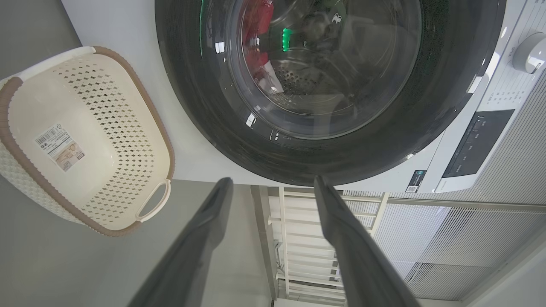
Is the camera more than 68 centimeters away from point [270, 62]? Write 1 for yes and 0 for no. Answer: 0
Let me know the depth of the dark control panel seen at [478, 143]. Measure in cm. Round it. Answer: 37 centimeters
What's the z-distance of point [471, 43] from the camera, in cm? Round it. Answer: 25 centimeters
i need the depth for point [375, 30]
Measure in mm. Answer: 318 millimeters
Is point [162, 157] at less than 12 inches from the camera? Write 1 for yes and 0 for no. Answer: 0
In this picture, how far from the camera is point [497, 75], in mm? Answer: 293 millimeters
